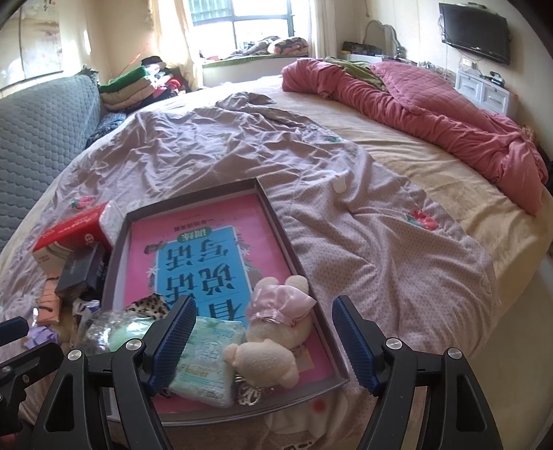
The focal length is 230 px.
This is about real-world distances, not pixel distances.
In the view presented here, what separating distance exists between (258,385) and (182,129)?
77.6 centimetres

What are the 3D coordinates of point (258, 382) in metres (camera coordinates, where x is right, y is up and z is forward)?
(-0.012, -0.114, 0.136)

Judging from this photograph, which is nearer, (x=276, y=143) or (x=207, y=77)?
(x=276, y=143)

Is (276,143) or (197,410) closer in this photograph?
(197,410)

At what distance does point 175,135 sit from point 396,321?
2.500ft

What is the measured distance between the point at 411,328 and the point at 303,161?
1.191 ft

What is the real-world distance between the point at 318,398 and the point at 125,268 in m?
0.287

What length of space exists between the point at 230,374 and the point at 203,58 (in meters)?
3.421

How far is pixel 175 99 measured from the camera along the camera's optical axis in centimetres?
129.2

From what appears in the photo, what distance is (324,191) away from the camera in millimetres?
314

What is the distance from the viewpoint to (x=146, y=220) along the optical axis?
322mm

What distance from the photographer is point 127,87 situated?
1.283m

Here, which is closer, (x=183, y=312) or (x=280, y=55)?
(x=183, y=312)

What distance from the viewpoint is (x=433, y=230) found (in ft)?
0.889

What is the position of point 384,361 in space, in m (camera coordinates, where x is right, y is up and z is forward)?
(0.041, -0.049, 0.065)

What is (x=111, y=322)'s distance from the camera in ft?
0.490

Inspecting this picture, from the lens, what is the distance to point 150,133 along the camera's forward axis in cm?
64.0

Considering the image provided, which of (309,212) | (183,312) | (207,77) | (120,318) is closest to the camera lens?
(183,312)

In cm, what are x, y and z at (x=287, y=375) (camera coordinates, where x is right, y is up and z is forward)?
(0.9, -10.7, 13.7)

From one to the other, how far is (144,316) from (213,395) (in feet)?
0.332

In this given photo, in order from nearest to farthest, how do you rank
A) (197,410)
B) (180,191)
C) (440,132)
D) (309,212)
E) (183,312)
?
1. (183,312)
2. (197,410)
3. (309,212)
4. (180,191)
5. (440,132)

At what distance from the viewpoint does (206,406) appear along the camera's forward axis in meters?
0.138

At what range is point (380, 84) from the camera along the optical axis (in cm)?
78.7
